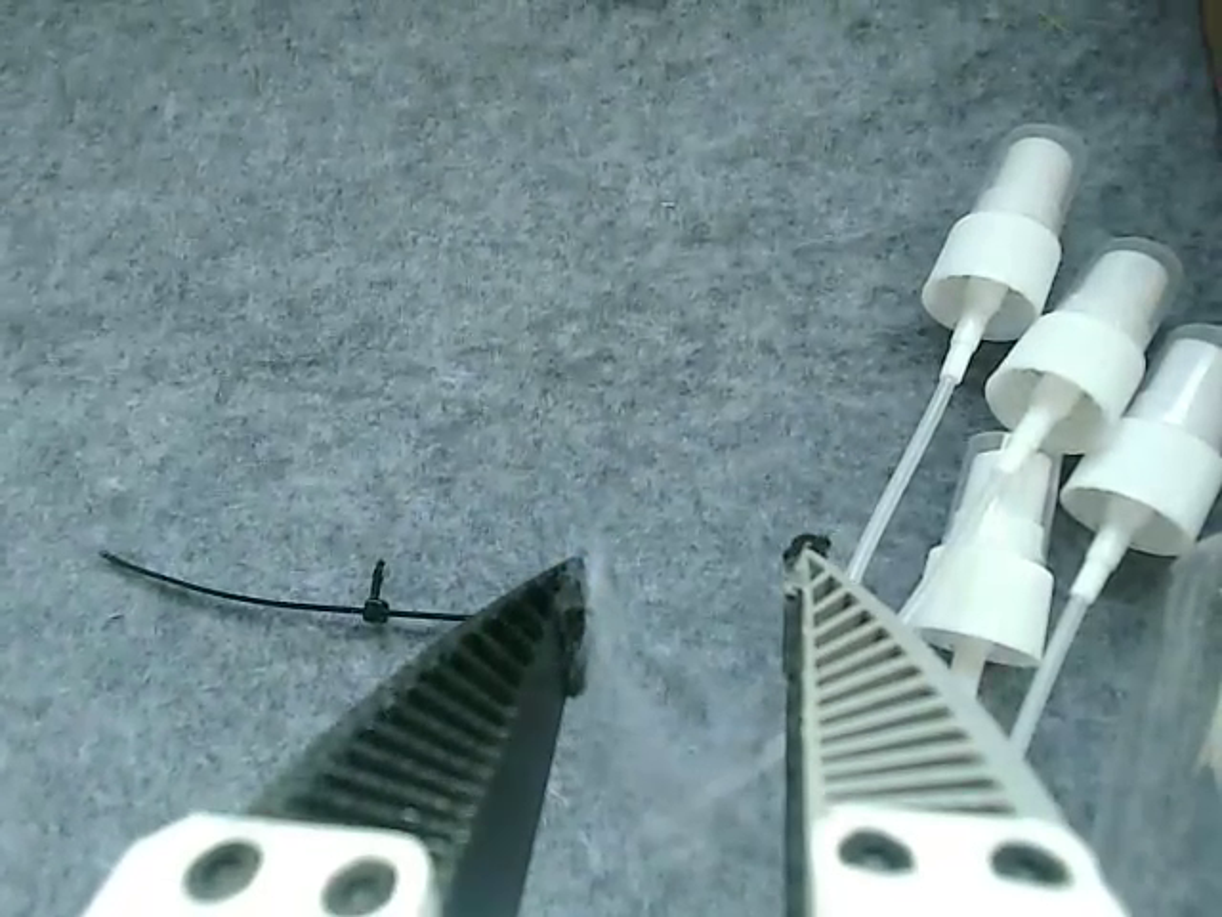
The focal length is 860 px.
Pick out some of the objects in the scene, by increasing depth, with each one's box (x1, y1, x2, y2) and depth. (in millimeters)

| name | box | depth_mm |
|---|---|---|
| white spray pump | [1012, 325, 1222, 747] | 154 |
| white spray pump | [901, 432, 1060, 692] | 155 |
| white spray pump | [962, 239, 1182, 533] | 158 |
| white spray pump | [846, 124, 1085, 581] | 167 |
| black cable tie | [99, 550, 468, 625] | 191 |

